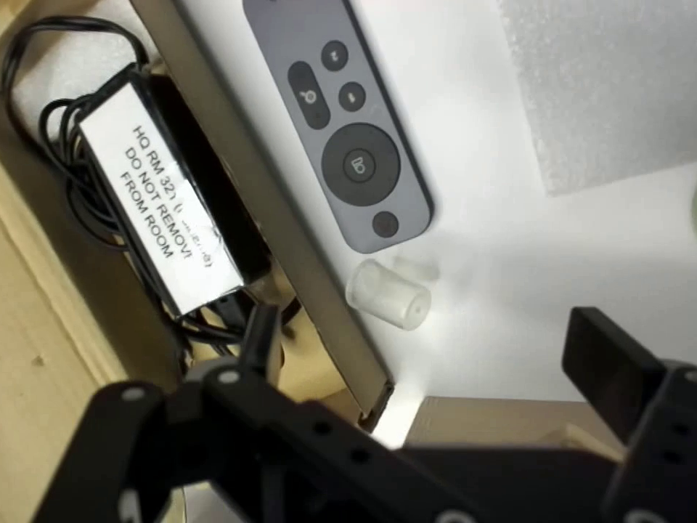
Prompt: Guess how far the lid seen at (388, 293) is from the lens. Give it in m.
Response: 0.271

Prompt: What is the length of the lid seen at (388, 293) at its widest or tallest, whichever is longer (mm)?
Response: 43

